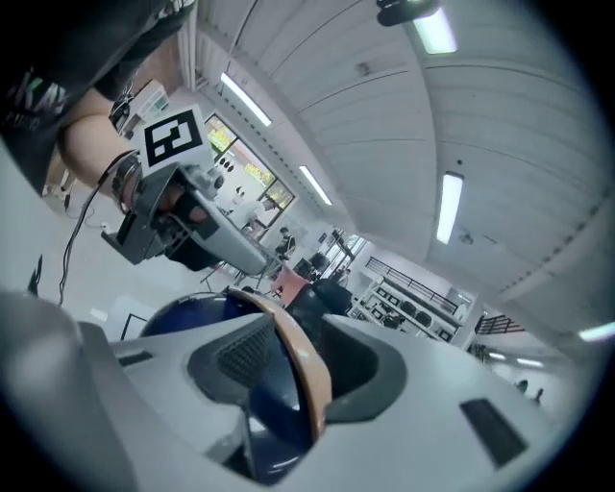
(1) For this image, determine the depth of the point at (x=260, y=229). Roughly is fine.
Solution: Approximately 4.6 meters.
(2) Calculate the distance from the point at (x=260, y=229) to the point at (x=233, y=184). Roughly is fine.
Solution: Approximately 1.6 meters.
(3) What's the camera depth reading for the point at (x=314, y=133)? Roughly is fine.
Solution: Approximately 2.1 meters.
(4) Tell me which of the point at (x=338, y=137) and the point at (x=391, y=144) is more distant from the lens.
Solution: The point at (x=338, y=137).
